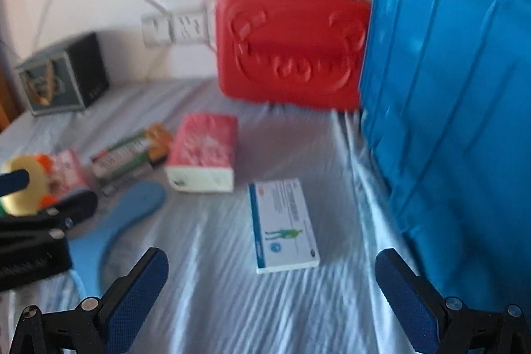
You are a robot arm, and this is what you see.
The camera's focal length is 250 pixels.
> how far is it the white box @ (283, 224) to the bed sheet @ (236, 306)
Reply in plain English.
Roughly 0.105 meters.
> The white box: how wide? Reply in plain English.
Something like 0.067 meters.
> Hey, which is nearer the camera, the bed sheet or the white box? Reply in plain English.
The bed sheet sits closer.
